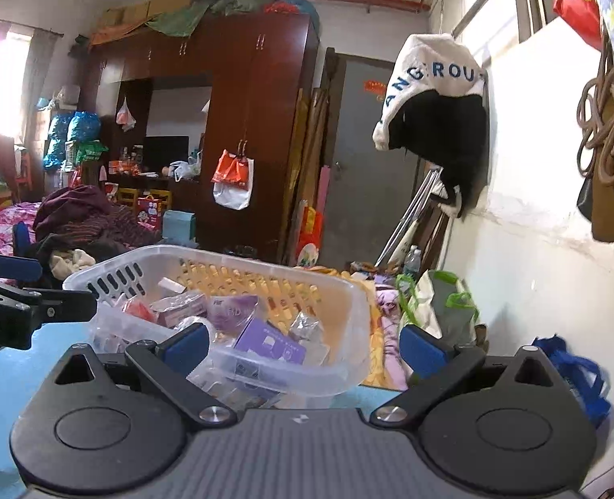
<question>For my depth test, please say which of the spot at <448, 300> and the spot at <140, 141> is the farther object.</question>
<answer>The spot at <140, 141></answer>
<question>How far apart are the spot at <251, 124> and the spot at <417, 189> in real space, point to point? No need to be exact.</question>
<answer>1.6 metres</answer>
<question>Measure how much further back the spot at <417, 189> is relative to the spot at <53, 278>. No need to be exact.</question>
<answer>1.8 metres</answer>
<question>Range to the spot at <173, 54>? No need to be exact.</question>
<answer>2.2 metres</answer>
